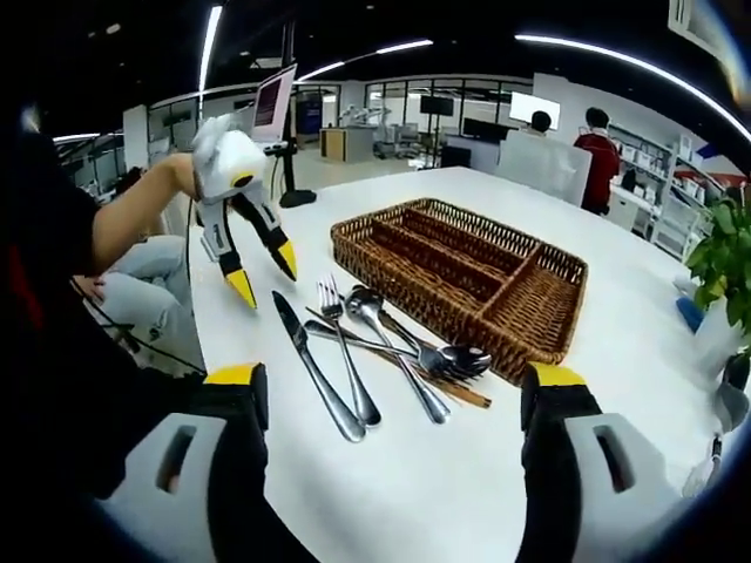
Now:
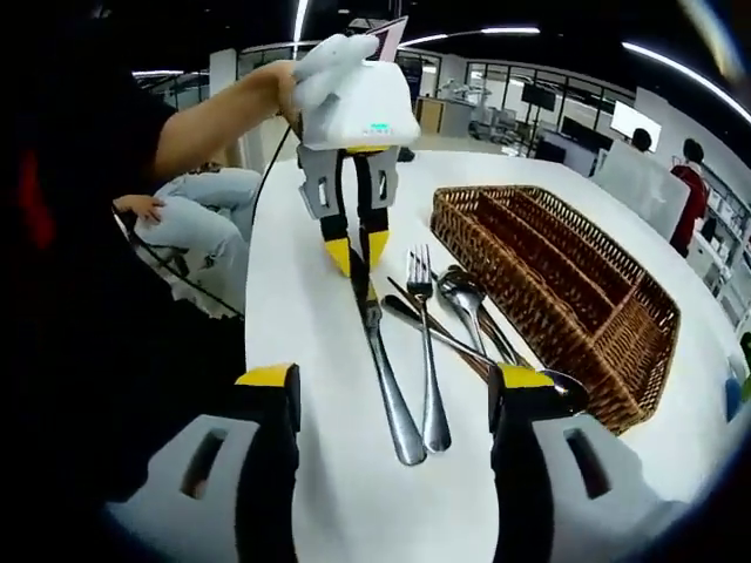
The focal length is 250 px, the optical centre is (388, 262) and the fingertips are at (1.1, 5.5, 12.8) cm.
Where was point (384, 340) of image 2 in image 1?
[312, 354]
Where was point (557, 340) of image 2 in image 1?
[451, 321]
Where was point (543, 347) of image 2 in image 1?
[443, 329]
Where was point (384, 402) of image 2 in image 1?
[322, 399]
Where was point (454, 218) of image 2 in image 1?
[349, 247]
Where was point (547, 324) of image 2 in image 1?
[438, 310]
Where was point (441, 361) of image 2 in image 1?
[358, 360]
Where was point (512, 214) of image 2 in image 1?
[400, 230]
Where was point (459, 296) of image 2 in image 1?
[364, 307]
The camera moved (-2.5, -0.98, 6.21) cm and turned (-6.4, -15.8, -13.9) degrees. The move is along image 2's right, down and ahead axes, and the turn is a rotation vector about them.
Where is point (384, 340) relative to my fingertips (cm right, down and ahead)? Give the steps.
In image 1: (312, 354)
Lens distortion: too large to triangulate
Estimated depth ~ 19.5 cm
Right of the camera ~ -0.3 cm
Down from the camera ~ 6.3 cm
From the fingertips = (right, down, depth) - fingertips = (-0.3, 6.3, 19.5) - (1.1, 5.5, 12.8) = (-1.4, 0.8, 6.7) cm
Between the fingers? no
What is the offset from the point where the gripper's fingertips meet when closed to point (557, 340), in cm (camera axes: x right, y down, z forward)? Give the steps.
In image 1: (451, 321)
Lens distortion: too large to triangulate
Estimated depth ~ 16.3 cm
Right of the camera ~ 13.9 cm
Down from the camera ~ 6.5 cm
From the fingertips = (right, down, depth) - fingertips = (13.9, 6.5, 16.3) - (1.1, 5.5, 12.8) = (12.8, 1.0, 3.5) cm
Between the fingers? no
